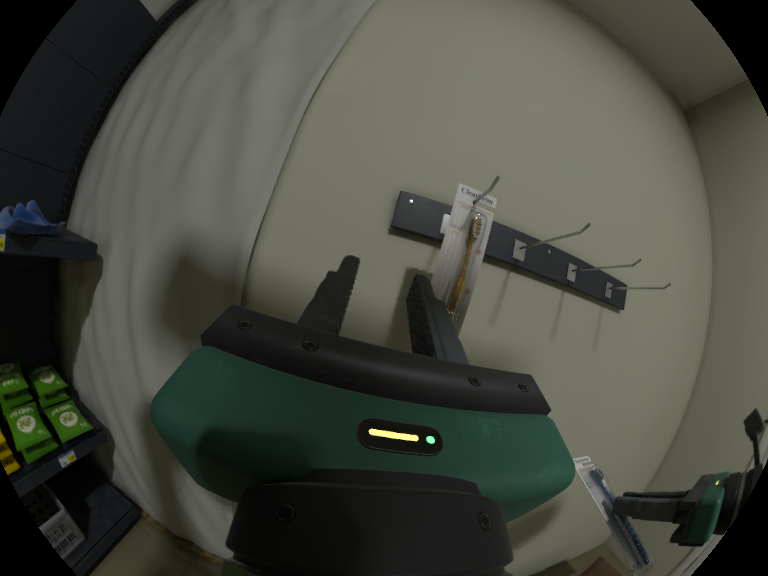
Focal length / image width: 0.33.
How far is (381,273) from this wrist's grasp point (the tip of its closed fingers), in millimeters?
197

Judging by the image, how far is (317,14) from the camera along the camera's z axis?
1.143ft

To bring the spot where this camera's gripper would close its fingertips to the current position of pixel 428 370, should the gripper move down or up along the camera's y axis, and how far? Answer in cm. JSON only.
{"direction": "down", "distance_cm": 3.0}

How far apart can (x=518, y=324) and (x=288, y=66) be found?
673 mm

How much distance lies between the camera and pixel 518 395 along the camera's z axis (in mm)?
70

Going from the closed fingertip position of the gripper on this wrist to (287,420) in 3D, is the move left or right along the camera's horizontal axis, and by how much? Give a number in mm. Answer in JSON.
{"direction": "left", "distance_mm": 19}

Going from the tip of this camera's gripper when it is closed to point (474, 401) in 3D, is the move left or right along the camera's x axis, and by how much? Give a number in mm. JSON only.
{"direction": "right", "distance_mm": 26}

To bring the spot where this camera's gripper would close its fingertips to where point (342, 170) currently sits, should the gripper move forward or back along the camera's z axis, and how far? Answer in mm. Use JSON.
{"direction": "forward", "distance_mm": 190}

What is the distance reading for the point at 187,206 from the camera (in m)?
0.34

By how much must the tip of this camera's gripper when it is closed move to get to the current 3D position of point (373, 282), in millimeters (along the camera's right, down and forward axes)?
(-16, -3, 196)

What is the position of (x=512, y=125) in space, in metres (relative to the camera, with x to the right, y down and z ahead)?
(0.256, -0.324, 0.388)

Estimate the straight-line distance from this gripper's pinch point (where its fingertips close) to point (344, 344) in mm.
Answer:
116

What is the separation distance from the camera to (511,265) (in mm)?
387

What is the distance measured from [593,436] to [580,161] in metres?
0.68

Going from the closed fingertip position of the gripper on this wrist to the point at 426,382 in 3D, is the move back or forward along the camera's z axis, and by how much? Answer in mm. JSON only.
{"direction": "back", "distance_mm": 119}

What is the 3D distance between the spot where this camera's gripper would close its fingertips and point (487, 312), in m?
0.27

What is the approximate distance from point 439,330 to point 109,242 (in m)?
0.72

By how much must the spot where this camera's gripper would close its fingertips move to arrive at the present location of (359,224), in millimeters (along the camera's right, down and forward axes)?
(-37, -91, 193)

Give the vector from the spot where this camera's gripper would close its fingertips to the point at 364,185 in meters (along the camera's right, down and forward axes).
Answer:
(-0.031, -0.156, 0.192)

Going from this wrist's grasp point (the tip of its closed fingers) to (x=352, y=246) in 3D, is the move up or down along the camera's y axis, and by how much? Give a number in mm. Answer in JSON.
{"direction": "up", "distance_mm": 57}
